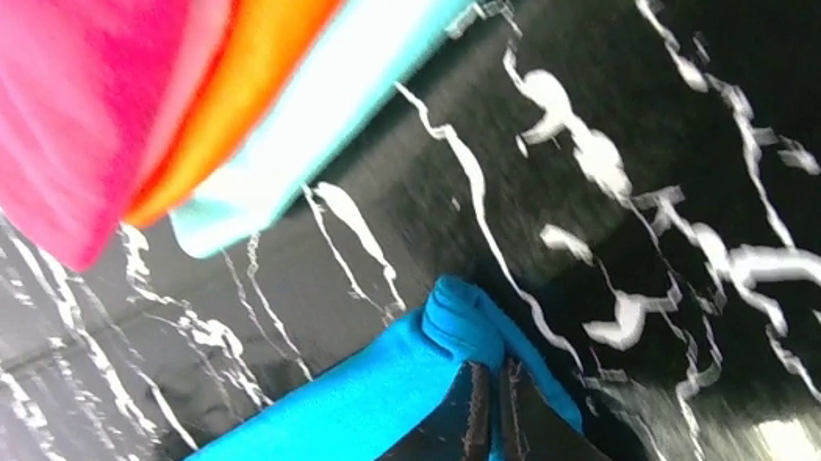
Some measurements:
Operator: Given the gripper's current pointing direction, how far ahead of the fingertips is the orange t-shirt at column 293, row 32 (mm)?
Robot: 20 mm
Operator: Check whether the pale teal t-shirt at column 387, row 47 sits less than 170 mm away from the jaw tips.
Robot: yes
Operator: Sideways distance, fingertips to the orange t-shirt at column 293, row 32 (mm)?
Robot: left by 34 mm
